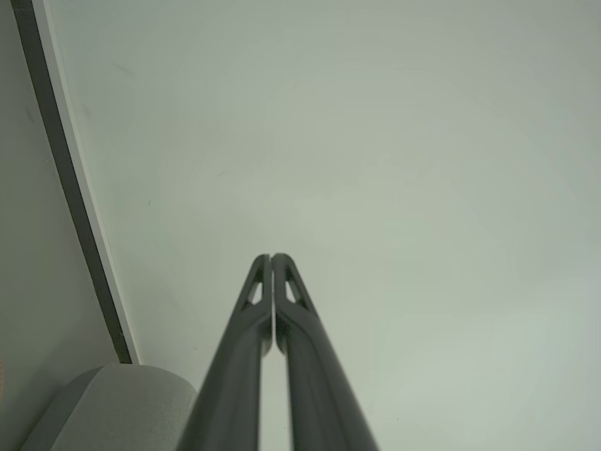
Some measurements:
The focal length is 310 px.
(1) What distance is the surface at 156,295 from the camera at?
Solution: 75.9 cm
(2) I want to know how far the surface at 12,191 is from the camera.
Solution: 49.7 cm
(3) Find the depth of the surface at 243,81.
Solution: 58.0 cm
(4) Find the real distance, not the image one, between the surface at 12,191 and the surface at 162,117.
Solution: 31.1 cm
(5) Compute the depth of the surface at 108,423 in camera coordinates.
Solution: 53.6 cm
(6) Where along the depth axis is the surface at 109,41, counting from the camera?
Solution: 52.7 cm
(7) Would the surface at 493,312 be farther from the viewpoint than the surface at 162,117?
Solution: Yep
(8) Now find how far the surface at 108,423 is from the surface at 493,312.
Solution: 95.9 cm
